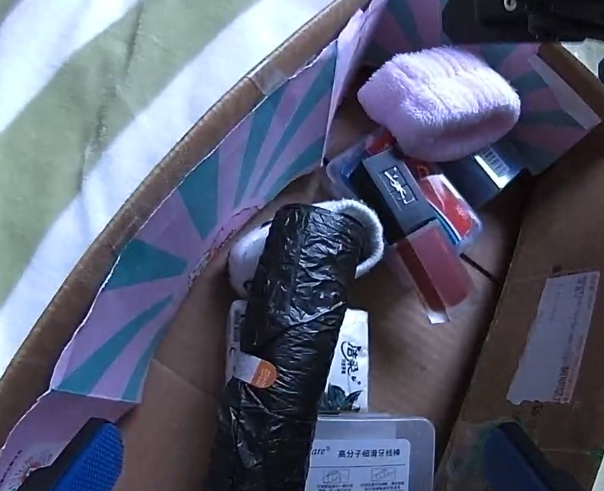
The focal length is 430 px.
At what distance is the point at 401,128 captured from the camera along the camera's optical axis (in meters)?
0.217

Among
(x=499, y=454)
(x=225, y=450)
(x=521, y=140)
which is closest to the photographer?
(x=499, y=454)

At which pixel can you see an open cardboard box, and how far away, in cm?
(570,364), 16.9 cm

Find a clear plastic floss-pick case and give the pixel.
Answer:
(367, 481)

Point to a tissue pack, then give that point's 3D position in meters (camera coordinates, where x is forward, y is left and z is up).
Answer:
(352, 364), at (0.197, -0.024, -0.056)

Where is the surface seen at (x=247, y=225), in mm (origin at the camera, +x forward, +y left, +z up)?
(227, 29, 11)

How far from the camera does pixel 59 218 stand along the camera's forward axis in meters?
0.203

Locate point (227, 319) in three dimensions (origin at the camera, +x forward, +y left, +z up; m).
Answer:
(0.209, 0.037, -0.036)

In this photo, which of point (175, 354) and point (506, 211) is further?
point (506, 211)

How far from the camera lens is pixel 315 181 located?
249mm

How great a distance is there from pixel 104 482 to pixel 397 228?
0.174 metres

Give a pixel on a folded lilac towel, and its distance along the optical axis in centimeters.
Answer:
(438, 100), 20.6 centimeters

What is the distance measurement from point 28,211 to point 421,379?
0.232 metres

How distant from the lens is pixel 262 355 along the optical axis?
0.161 metres

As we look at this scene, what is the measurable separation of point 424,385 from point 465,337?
1.55 inches

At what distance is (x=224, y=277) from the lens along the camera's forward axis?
21.7 centimetres

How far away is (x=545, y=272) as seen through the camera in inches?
8.72

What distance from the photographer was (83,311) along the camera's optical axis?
4.23 inches

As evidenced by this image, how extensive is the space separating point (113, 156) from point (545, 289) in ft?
0.816

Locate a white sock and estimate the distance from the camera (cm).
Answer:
[371,223], 20.7 cm

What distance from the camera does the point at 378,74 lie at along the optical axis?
225mm

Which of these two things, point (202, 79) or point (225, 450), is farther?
point (202, 79)
